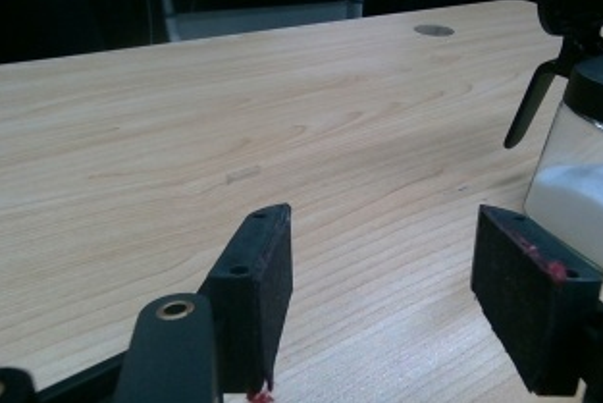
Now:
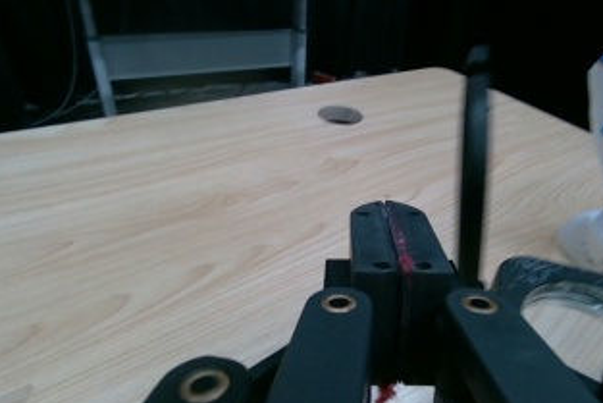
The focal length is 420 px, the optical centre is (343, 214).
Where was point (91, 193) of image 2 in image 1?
[250, 75]
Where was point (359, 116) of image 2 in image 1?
[450, 31]
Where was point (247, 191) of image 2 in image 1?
[373, 74]
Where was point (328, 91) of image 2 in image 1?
[417, 16]
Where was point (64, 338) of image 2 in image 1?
[269, 145]
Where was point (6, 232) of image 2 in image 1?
[199, 94]
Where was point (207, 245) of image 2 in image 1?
[353, 102]
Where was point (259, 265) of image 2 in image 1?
[399, 112]
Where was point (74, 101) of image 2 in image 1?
hidden
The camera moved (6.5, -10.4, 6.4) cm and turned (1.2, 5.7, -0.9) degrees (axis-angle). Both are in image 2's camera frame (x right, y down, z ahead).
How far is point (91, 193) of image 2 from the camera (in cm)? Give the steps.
Same point in image 1: (250, 75)
Lens distortion: small
Corrected for the turn = (250, 75) rotated by (-1.2, -5.7, 0.9) degrees = (208, 79)
Shift in x = 208 - 91 = 117 px
Pixels from centre = 208 - 343 = -135 px
Depth = (focal length * move right - pixels from centre * move ahead) / shift = (420 * 6.5 - (-135) * 6.4) / 117 = (2730 - (-864)) / 117 = 3594 / 117 = 30.7 cm
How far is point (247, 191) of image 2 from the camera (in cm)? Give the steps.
Same point in image 1: (373, 74)
Lens distortion: small
Corrected for the turn = (373, 74) rotated by (-1.2, -5.7, 0.9) degrees = (333, 84)
Shift in y = 84 - 191 = -107 px
Pixels from centre = 84 - 214 = -130 px
Depth = (focal length * move down - pixels from centre * move ahead) / shift = (420 * (-10.4) - (-130) * 6.4) / (-107) = (-4368 - (-832)) / (-107) = -3536 / (-107) = 33.0 cm
